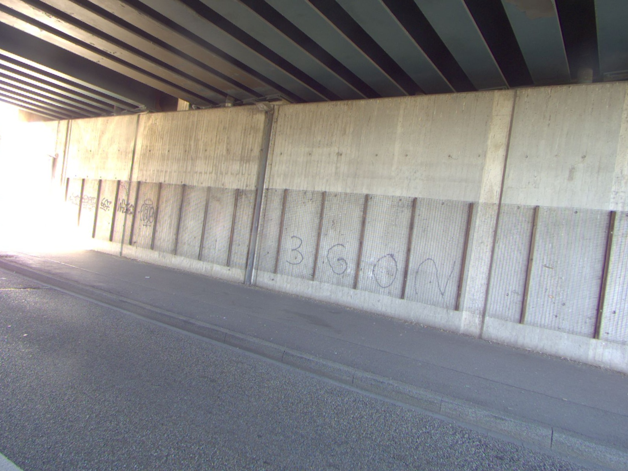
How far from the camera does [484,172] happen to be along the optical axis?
24.3ft

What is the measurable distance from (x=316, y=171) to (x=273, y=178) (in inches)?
48.7

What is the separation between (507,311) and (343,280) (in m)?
3.23

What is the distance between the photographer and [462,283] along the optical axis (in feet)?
24.3

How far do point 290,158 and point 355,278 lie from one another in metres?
3.29

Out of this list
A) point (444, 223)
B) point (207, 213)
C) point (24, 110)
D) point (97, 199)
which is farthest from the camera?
point (24, 110)

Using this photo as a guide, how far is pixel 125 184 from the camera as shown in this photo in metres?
12.7

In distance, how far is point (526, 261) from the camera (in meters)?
6.95

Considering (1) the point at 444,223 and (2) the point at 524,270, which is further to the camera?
(1) the point at 444,223

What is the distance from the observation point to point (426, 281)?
7729 mm

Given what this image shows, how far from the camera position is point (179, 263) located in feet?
36.7

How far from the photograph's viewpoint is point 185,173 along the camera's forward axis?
1132 centimetres

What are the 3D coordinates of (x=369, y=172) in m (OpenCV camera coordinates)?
(1.19, -1.31, 8.50)

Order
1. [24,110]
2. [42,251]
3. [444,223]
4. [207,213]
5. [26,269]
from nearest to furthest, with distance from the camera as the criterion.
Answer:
1. [444,223]
2. [26,269]
3. [207,213]
4. [42,251]
5. [24,110]

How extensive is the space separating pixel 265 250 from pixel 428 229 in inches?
157

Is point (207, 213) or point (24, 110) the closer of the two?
point (207, 213)

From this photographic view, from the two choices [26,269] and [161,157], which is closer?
[26,269]

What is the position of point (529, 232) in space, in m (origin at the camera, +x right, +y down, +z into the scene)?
(3.79, -0.04, 6.96)

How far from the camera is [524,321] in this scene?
6.85 metres

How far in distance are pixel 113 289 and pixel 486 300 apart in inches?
278

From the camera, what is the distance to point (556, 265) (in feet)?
22.1

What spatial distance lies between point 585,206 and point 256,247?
688 centimetres

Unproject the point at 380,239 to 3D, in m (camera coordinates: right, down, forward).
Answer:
(1.40, 0.08, 8.27)
